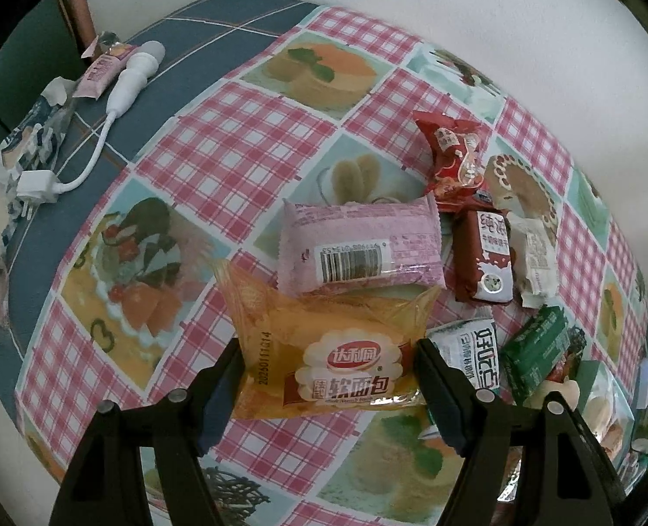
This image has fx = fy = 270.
closer to camera: the checked tablecloth at x=225, y=157 or point x=257, y=57?
Between the checked tablecloth at x=225, y=157 and point x=257, y=57, the one more in the foreground is the checked tablecloth at x=225, y=157.
closer to camera: point x=518, y=238 or point x=396, y=209?
Between point x=518, y=238 and point x=396, y=209, the one more in the foreground is point x=396, y=209.
closer to camera: point x=162, y=333 or point x=446, y=122?
Between point x=162, y=333 and point x=446, y=122, the one more in the foreground is point x=162, y=333.
closer to camera: point x=373, y=251 or point x=254, y=272?
Between point x=373, y=251 and point x=254, y=272, the one more in the foreground is point x=373, y=251.
Length of the straight line joining the checked tablecloth at x=225, y=157 and the green packet at x=536, y=350? Report lengths in centimeters.
The distance from the checked tablecloth at x=225, y=157 to the green packet at x=536, y=350 is 27.6 centimetres.
From this vantage point, how far off is the green packet at x=536, y=350? Report lengths in centimeters.
In this image, the depth of the green packet at x=536, y=350 is roughly 14.5 centimetres.
